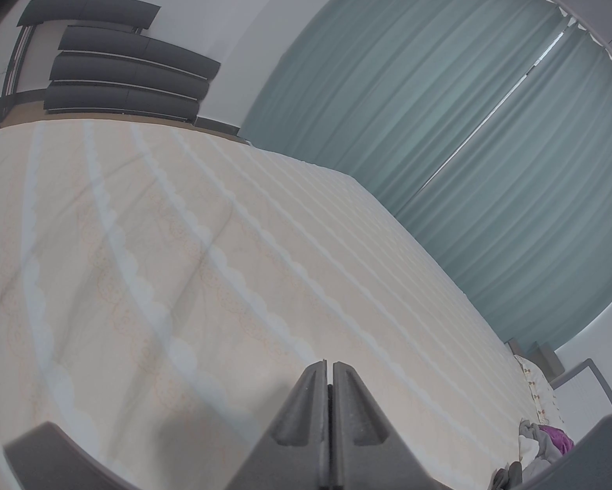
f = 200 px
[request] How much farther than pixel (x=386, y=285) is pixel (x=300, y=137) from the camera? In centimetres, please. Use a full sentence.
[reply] The distance from the camera to pixel (x=300, y=137) exceeds that to pixel (x=386, y=285) by 123.3 cm.
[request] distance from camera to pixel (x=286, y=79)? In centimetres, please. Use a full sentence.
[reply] The distance from the camera to pixel (x=286, y=79) is 151.0 cm.
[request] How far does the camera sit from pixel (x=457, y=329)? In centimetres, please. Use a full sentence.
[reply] By my estimate, pixel (x=457, y=329) is 42.0 cm from the camera.
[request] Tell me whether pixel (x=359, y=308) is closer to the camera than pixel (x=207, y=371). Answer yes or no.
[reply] no
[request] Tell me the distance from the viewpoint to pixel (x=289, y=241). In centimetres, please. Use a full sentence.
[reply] The depth of pixel (x=289, y=241) is 27.5 cm.
